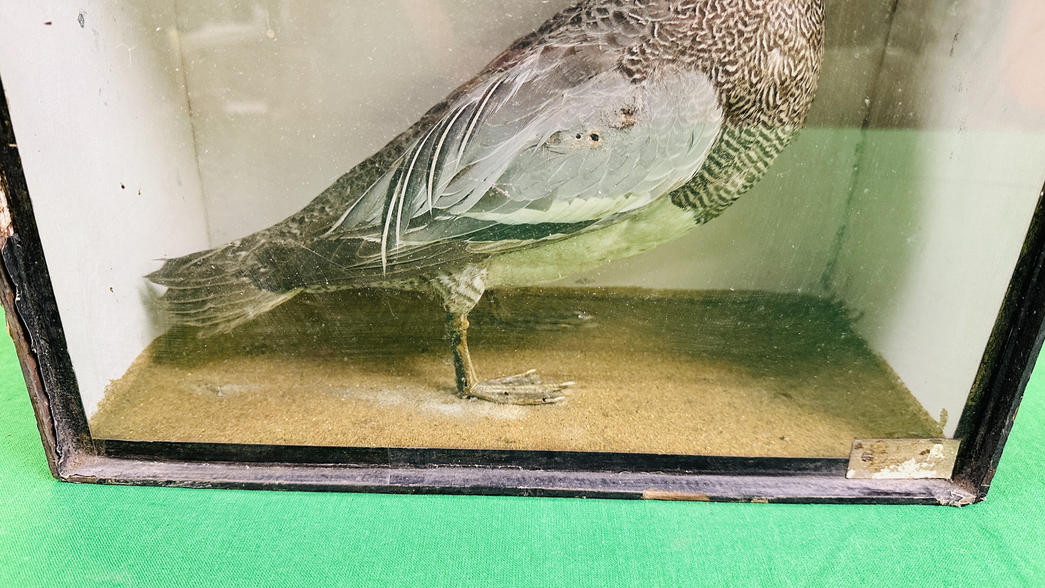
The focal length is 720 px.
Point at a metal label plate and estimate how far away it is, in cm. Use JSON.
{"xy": [902, 458], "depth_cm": 26.8}
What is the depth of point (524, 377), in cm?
28.5
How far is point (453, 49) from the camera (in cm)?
23.0
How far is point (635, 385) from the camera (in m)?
0.286
